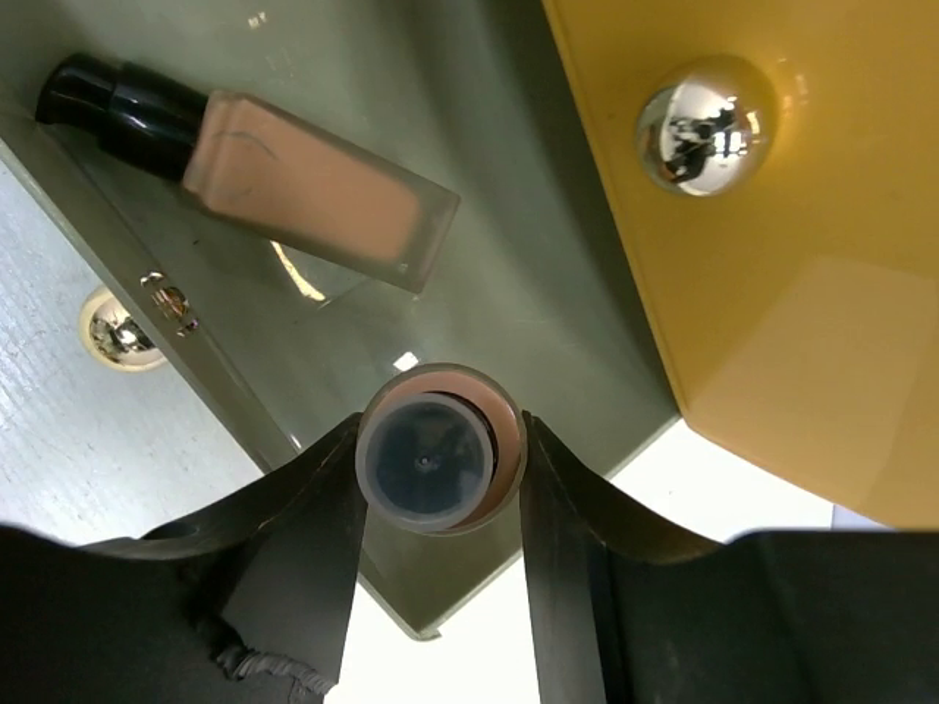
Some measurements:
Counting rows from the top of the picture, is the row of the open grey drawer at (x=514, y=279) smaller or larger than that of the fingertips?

Smaller

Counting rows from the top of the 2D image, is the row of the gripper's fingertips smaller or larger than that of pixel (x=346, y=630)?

Smaller

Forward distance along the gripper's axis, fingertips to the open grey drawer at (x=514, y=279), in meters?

0.074 m

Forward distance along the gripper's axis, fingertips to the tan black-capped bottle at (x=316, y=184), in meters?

0.049 m

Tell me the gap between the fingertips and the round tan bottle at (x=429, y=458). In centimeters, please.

3.7 cm

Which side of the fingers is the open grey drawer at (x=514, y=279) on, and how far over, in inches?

0.9 in right

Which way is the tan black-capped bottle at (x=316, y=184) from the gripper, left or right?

Left

